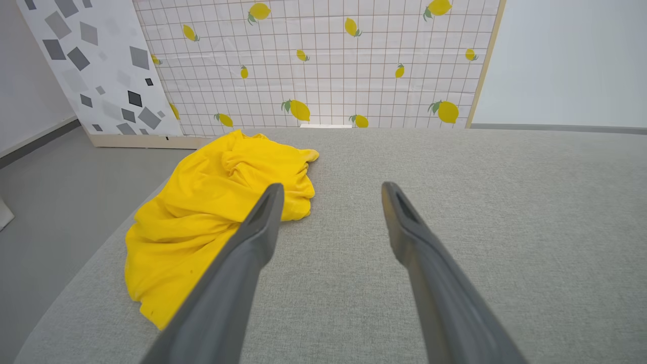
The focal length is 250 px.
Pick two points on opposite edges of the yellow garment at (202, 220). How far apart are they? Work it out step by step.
Physical size ≈ 25.0 cm
Edge pixels: (125, 281), (295, 148)
Apparent size = √((295 - 125)² + (281 - 148)²) = 216 px
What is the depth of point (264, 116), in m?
1.036
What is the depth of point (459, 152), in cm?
39.6
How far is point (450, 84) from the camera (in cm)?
89.3
